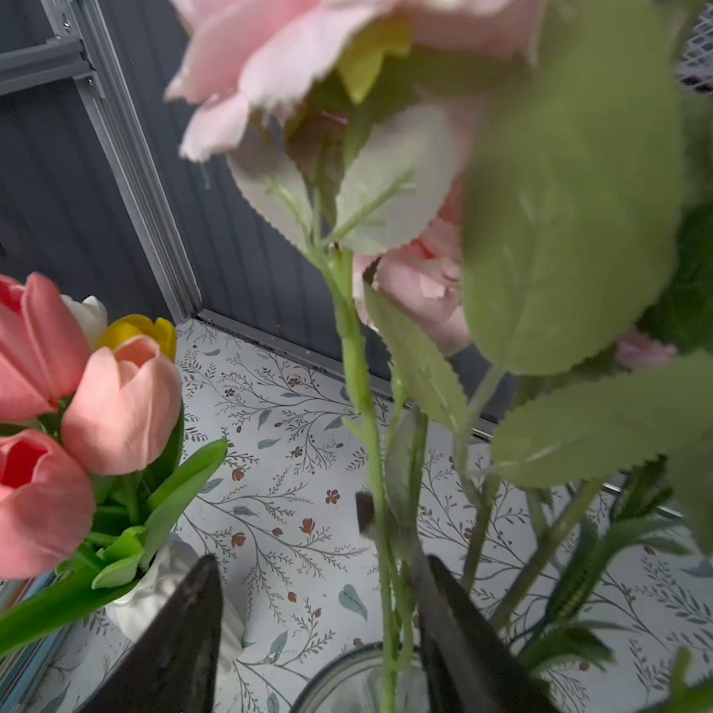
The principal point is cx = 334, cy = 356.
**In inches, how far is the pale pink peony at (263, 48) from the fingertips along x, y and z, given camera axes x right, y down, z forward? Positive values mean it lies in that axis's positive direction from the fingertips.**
(-0.4, -3.6, -1.4)

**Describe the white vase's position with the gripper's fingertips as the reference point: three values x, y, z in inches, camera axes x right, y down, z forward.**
(-4.4, 3.6, 5.6)

